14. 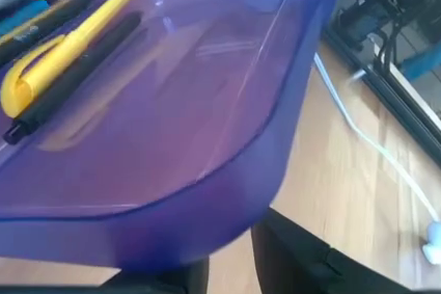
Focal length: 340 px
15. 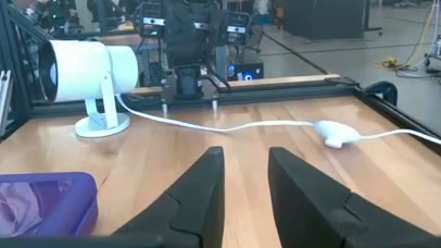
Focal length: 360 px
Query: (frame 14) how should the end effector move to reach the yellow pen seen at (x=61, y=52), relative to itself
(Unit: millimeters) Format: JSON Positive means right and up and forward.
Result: {"right_mm": -82, "up_mm": 52, "forward_mm": 94}
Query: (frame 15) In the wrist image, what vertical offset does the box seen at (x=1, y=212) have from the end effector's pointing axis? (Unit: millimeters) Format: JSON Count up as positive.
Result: {"up_mm": -162}
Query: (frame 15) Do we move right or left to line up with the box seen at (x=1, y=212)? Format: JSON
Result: {"estimate": "left"}
